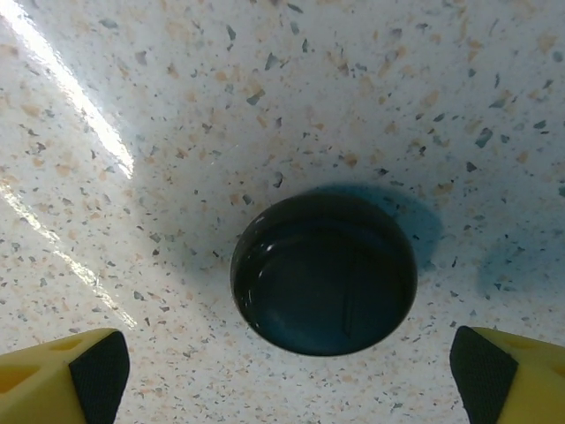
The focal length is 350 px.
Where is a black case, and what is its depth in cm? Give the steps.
Location: (323, 274)
Edge pixels: (230, 273), (417, 273)
Span in the image = 417 − 230 = 187 px
Actual span ≈ 4.8 cm
Depth = focal length × actual span ÷ span in the image = 350 × 4.8 ÷ 187 = 9.0 cm
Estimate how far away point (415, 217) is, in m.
0.10
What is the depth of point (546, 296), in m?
0.11
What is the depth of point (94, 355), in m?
0.08
